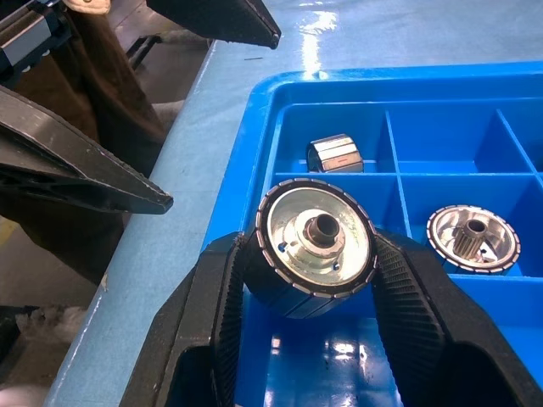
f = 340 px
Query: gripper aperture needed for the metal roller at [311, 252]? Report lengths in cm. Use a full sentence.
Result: Side to side, the width of the metal roller at [311, 252] is about 3.4cm.
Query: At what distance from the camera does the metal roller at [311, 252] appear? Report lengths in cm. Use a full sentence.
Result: The estimated depth of the metal roller at [311, 252] from the camera is 8.7cm.
